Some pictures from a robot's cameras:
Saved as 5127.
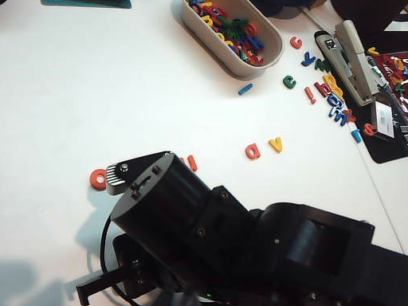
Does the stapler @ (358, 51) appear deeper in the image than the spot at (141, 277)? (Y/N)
Y.
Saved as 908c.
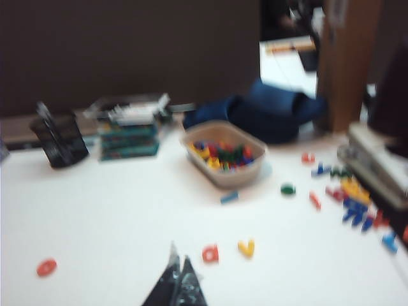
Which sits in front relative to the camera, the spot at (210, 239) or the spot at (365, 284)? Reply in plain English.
It's the spot at (365, 284).
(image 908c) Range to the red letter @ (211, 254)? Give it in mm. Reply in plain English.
The red letter @ (211, 254) sits about 381 mm away.
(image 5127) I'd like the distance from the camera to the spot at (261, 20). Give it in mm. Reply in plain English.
It's about 609 mm away.
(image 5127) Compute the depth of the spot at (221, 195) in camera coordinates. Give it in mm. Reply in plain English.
I'd say 237 mm.
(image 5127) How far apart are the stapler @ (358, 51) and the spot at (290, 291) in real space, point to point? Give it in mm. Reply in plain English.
The distance is about 572 mm.
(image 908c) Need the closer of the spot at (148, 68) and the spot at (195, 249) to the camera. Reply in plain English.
The spot at (195, 249) is closer.
